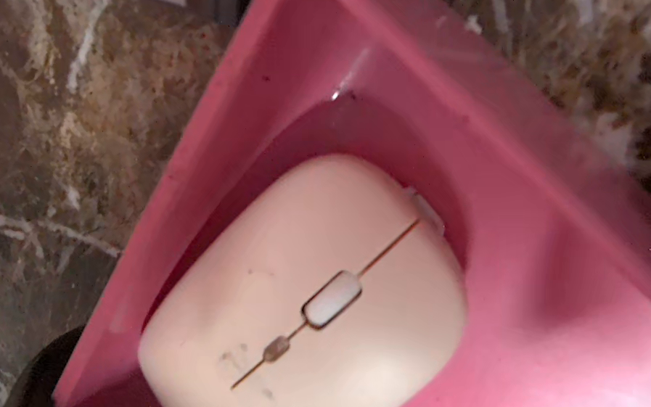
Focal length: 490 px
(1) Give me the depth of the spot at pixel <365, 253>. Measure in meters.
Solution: 0.105m
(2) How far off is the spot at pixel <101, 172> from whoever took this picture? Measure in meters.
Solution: 0.183m
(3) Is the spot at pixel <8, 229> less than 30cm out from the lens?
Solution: Yep
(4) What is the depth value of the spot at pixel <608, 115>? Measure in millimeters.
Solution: 98mm
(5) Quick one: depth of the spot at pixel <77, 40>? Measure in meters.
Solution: 0.166m
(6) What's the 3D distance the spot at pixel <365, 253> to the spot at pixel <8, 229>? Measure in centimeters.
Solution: 19.3cm
